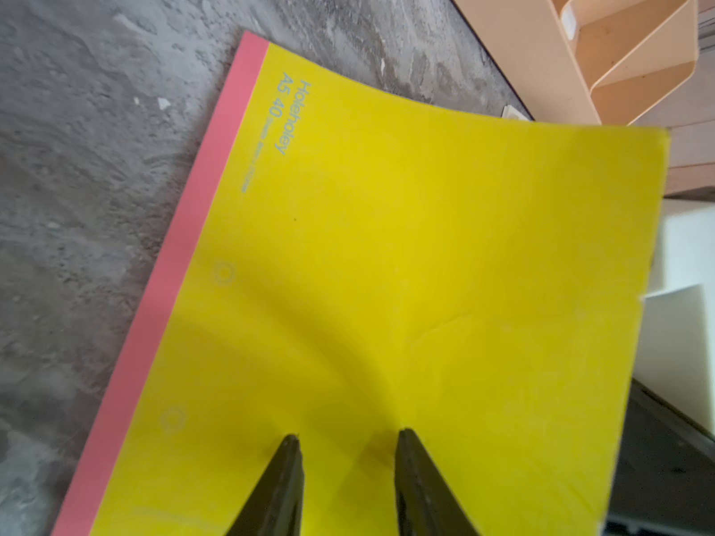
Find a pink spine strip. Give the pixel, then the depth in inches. (169, 297), 4 in
